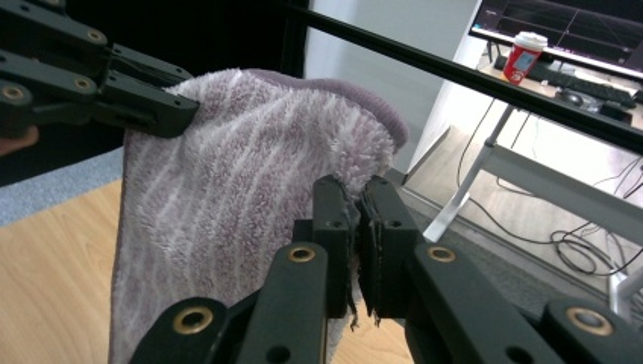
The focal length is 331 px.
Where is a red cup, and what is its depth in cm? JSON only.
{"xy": [522, 57], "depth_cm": 95.9}
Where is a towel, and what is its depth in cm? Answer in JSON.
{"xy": [229, 205], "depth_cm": 14.7}
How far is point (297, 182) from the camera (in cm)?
12.3
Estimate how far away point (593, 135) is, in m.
0.733
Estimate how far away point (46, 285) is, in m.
0.404
